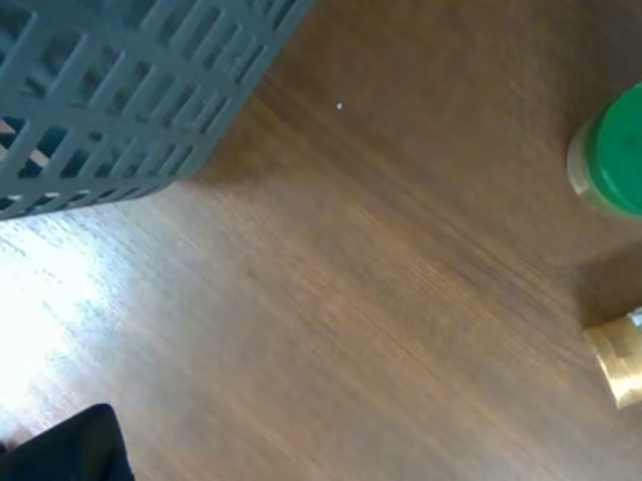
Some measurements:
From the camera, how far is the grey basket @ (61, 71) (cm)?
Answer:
20.2 centimetres.
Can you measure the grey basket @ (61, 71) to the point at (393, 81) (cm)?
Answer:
20.9 centimetres.
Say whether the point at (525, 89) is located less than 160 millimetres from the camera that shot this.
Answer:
No.
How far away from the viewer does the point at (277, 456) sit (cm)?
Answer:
38.6 centimetres.
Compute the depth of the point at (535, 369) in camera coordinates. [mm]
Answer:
334 millimetres.
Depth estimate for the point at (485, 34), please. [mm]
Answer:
335 millimetres.
